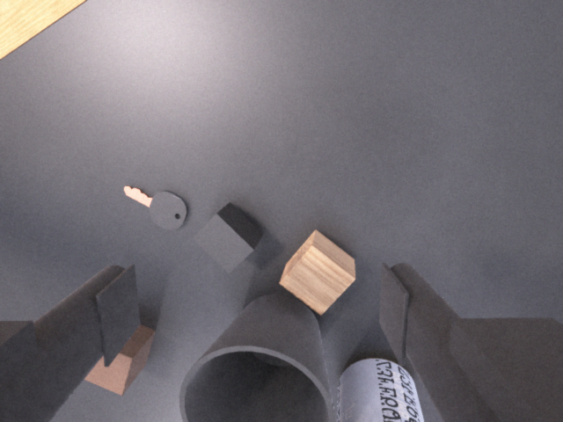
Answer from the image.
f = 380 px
**Which of the cup at 261,374 and the surface at 332,27 is at the greater distance from the camera?
[A] the surface at 332,27
[B] the cup at 261,374**
B

**please estimate depth for the surface at 516,44
[A] 91mm
[B] 135mm
[C] 199mm**
C

**Estimate how far from the lens the key at 162,207 is.
[A] 253mm
[B] 149mm
[C] 430mm**
A

**Report the depth value at the block at 124,363.
[A] 256mm
[B] 815mm
[C] 376mm
[D] 554mm**
A

